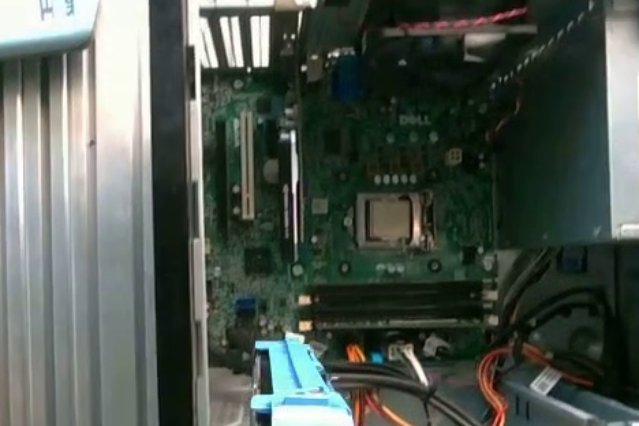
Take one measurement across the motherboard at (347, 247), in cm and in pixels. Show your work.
Real size ≈ 19.9 cm
Opposite edges: (346, 340), (350, 97)
Size in the image = √((350 - 346)² + (340 - 97)²) = 243 px
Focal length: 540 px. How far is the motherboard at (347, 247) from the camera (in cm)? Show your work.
Distance from the camera = focal length × real size / size in the image = 540 × 19.9 / 243 = 44.2 cm
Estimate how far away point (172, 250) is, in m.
0.290
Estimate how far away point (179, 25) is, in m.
0.291
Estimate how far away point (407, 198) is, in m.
0.439
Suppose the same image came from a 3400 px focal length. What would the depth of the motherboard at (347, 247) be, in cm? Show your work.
Distance from the camera = focal length × real size / size in the image = 3400 × 19.9 / 243 = 278.4 cm
